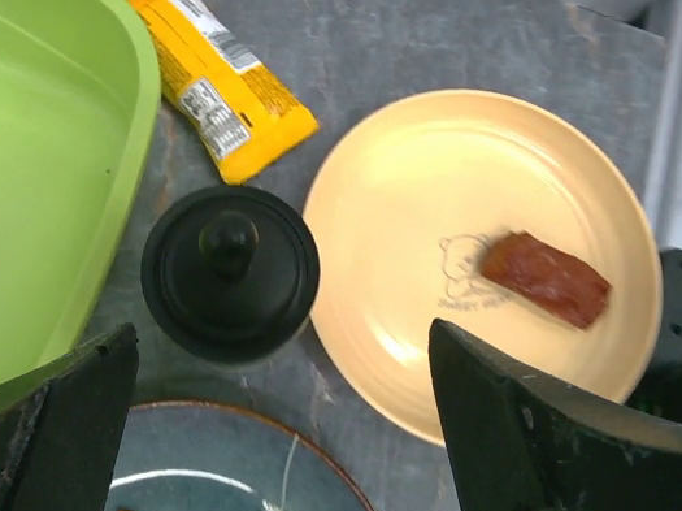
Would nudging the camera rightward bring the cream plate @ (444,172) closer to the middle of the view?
yes
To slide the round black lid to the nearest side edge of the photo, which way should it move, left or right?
left
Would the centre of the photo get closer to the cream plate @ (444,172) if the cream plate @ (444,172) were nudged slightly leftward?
yes
